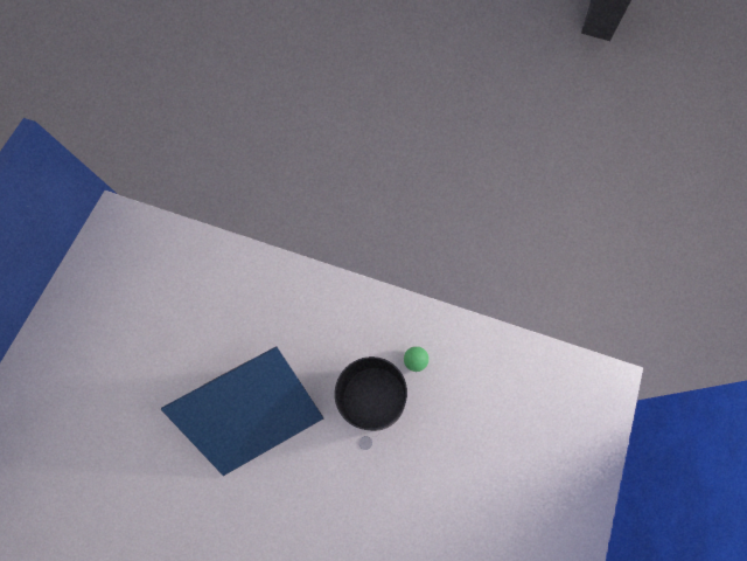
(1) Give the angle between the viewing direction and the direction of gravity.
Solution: 21°
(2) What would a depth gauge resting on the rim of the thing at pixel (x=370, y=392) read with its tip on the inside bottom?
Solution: 3.1 inches
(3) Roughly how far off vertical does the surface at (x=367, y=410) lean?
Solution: 90°
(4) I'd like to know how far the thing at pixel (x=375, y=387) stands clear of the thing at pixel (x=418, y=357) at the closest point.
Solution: 0.7 inches
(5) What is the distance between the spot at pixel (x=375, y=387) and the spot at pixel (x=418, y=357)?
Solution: 3.4 inches
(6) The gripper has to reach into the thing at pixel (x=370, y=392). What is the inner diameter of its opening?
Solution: 3.8 inches
